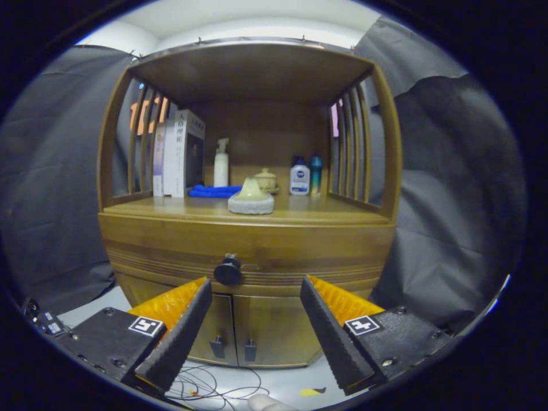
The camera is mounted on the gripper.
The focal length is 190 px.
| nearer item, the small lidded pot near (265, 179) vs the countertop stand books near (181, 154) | The countertop stand books |
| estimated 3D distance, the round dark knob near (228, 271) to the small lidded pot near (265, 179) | 354 mm |
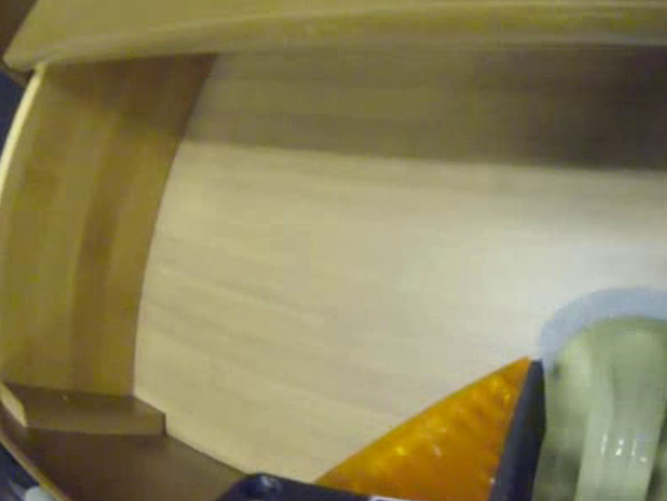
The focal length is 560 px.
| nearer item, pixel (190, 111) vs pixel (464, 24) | Pixel (464, 24) |
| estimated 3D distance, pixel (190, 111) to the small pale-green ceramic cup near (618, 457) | 292 mm |
